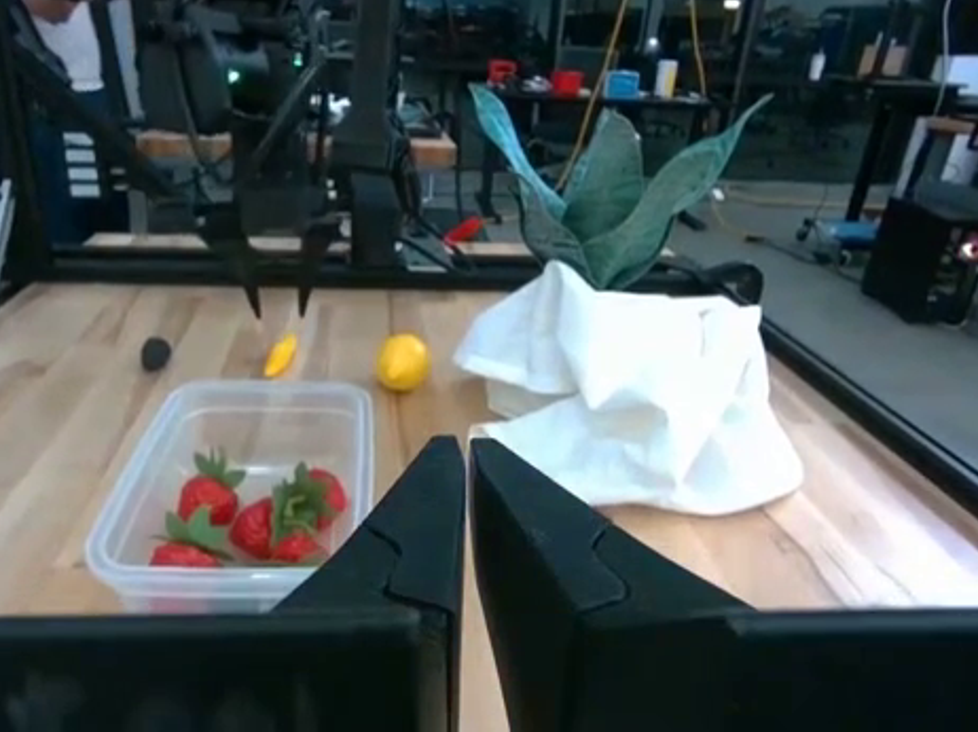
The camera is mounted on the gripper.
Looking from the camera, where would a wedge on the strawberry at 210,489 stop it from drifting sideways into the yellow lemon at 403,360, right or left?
right
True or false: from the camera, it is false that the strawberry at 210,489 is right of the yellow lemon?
true
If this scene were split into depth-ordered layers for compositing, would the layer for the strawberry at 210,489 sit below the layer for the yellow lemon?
no
